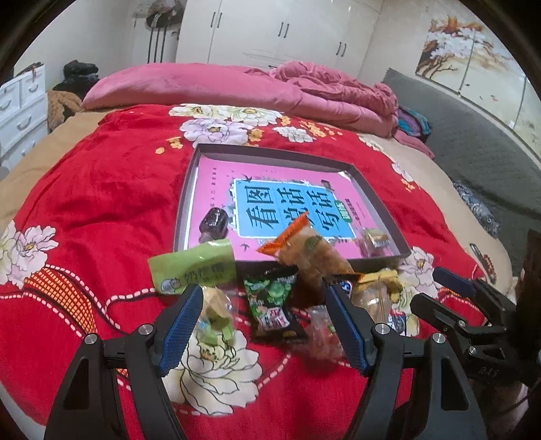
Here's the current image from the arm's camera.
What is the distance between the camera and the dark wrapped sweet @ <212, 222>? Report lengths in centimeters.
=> 21.1 cm.
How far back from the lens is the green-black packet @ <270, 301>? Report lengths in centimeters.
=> 16.0 cm.
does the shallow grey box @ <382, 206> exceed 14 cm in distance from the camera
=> Yes.
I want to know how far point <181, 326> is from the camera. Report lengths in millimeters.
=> 81 mm.
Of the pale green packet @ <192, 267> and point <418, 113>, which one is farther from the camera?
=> Point <418, 113>.
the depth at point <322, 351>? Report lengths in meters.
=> 0.138 m.
